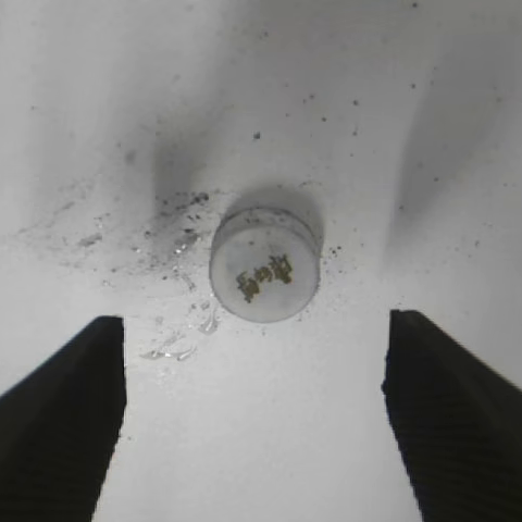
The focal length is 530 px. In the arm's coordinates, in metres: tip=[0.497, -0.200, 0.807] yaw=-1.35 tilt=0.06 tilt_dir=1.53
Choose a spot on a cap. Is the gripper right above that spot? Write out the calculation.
Cap: at (265, 266)
Spot straight below the gripper: (261, 303)
Offset right in the image ≈ 0.001 m
Offset up in the image ≈ 0.011 m
Image right, in the arm's axes = (cos(yaw), sin(yaw)) = (cos(-1.35), sin(-1.35)) = (0.219, -0.976)
Image up, in the arm's axes = (-sin(yaw), cos(yaw)) = (0.976, 0.219)
Move = offset right * image right + offset up * image up = 0.001 * (0.219, -0.976) + 0.011 * (0.976, 0.219) = (0.011, 0.001) m
New position = tip + move = (0.497, -0.200) + (0.011, 0.001) = (0.508, -0.199) m
Length of the move = sqrt(0.011^2 + 0.001^2) = 0.011 m
Lined up (within 0.02 m)? 0.011 < 0.02, so yes
